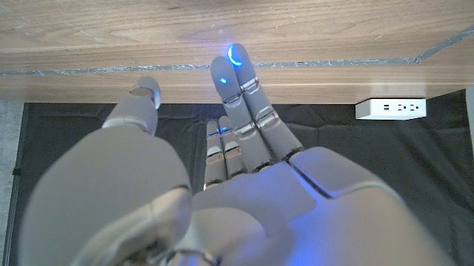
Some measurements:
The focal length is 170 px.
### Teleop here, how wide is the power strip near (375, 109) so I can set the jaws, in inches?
2.1 inches

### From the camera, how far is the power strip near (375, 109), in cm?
45.5 centimetres

